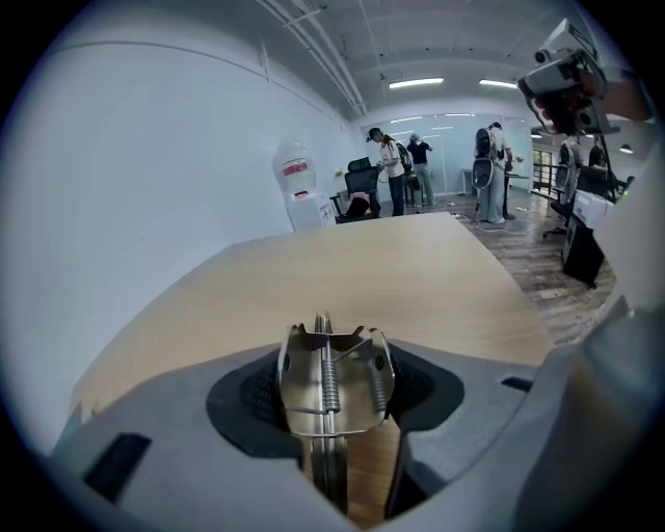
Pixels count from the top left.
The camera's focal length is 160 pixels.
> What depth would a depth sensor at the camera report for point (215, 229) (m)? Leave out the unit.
0.72
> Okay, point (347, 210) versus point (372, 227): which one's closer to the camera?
point (372, 227)
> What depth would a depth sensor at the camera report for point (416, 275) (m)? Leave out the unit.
0.21
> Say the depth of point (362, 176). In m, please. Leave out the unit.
2.04
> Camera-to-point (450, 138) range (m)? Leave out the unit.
2.92
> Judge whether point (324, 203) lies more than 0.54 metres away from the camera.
yes
